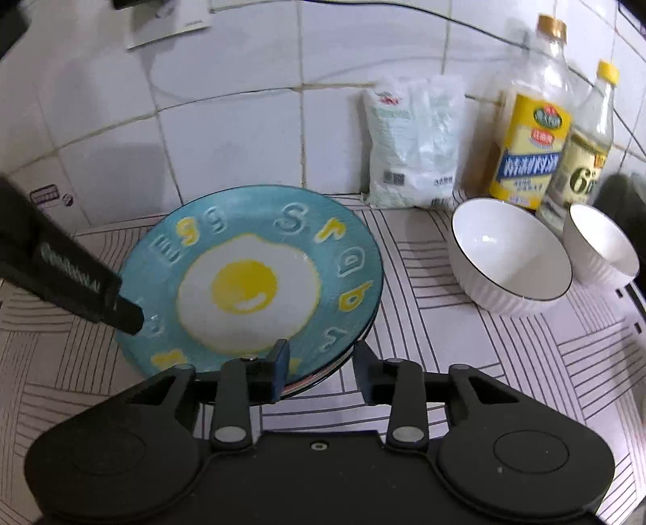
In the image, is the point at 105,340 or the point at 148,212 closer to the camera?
the point at 105,340

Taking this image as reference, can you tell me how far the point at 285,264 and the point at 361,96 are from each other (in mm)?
185

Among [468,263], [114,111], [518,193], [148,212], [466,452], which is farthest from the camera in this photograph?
[148,212]

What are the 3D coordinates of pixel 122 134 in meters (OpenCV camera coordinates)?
(-0.208, -0.153, 0.235)

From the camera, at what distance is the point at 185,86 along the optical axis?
0.711 feet

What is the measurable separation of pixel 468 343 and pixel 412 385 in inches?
6.06

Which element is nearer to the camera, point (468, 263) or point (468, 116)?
point (468, 263)

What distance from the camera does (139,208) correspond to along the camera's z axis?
1.011ft

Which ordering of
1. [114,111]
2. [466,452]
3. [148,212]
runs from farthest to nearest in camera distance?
[148,212] → [114,111] → [466,452]

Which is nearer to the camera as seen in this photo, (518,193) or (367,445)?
(367,445)

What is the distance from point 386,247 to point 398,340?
0.098 metres

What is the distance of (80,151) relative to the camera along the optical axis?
23.1 centimetres

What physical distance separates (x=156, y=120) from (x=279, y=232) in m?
0.180

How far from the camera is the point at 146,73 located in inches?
7.69

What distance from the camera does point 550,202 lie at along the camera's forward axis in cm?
30.0

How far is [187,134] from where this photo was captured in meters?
0.255

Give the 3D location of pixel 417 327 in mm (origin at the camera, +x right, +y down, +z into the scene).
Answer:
(72, 35, 215)

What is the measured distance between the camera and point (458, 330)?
21.2 cm

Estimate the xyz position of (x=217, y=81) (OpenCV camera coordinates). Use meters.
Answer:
(-0.096, -0.185, 0.221)

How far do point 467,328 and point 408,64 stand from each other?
0.822 feet

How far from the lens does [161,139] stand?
9.95 inches

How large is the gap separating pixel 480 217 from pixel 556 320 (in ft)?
0.407

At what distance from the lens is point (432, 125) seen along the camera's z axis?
0.241 m
